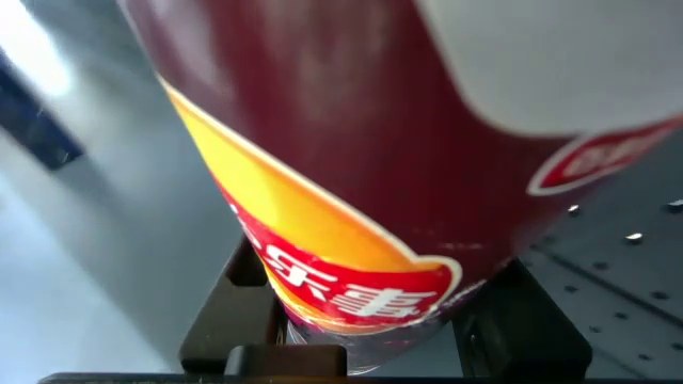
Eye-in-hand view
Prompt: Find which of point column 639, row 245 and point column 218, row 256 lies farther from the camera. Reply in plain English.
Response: The farther one is point column 218, row 256.

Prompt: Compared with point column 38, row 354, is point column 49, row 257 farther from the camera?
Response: yes

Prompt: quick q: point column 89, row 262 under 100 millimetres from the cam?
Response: no

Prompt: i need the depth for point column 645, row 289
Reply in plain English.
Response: Around 164 millimetres.

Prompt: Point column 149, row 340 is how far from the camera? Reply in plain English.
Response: About 247 millimetres from the camera.

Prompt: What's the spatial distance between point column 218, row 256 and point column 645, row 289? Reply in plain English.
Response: Roughly 273 millimetres in a straight line.

